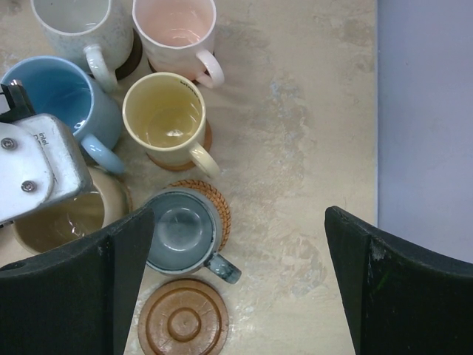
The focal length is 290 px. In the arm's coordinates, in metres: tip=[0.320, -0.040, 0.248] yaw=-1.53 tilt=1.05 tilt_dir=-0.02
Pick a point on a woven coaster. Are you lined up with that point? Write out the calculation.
Woven coaster: at (209, 188)
Spot straight below the gripper: (223, 218)
Error right in the image ≈ -0.014 m
Error up in the image ≈ 0.041 m
Image right, in the arm's axes = (cos(yaw), sin(yaw)) = (cos(-1.53), sin(-1.53)) = (0.041, -0.999)
Image up, in the arm's axes = (-sin(yaw), cos(yaw)) = (0.999, 0.041)
Move = error right × image right + error up × image up = -0.014 × (0.041, -0.999) + 0.041 × (0.999, 0.041) = (0.040, 0.016) m
Target = tip + move = (0.320, -0.040) + (0.040, 0.016) = (0.360, -0.024) m
Distance to move = √(0.040² + 0.016²) = 0.043 m
Lined up (within 0.02 m)? 0.043 ≥ 0.02, so no
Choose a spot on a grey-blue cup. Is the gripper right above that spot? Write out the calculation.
Grey-blue cup: at (186, 243)
Spot straight below the gripper: (223, 218)
Error right in the image ≈ -0.042 m
Error up in the image ≈ -0.029 m
Image right, in the arm's axes = (cos(yaw), sin(yaw)) = (cos(-1.53), sin(-1.53)) = (0.041, -0.999)
Image up, in the arm's axes = (-sin(yaw), cos(yaw)) = (0.999, 0.041)
Move = error right × image right + error up × image up = -0.042 × (0.041, -0.999) + (-0.029) × (0.999, 0.041) = (-0.031, 0.041) m
Target = tip + move = (0.320, -0.040) + (-0.031, 0.041) = (0.289, 0.001) m
Distance to move = √((-0.031)² + 0.041²) = 0.051 m
Lined up (within 0.02 m)? 0.051 ≥ 0.02, so no
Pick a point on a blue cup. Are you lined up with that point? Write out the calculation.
Blue cup: at (61, 92)
Spot straight below the gripper: (223, 218)
Error right in the image ≈ -0.196 m
Error up in the image ≈ 0.153 m
Image right, in the arm's axes = (cos(yaw), sin(yaw)) = (cos(-1.53), sin(-1.53)) = (0.041, -0.999)
Image up, in the arm's axes = (-sin(yaw), cos(yaw)) = (0.999, 0.041)
Move = error right × image right + error up × image up = -0.196 × (0.041, -0.999) + 0.153 × (0.999, 0.041) = (0.145, 0.202) m
Target = tip + move = (0.320, -0.040) + (0.145, 0.202) = (0.465, 0.162) m
Distance to move = √(0.145² + 0.202²) = 0.249 m
Lined up (within 0.02 m)? 0.249 ≥ 0.02, so no
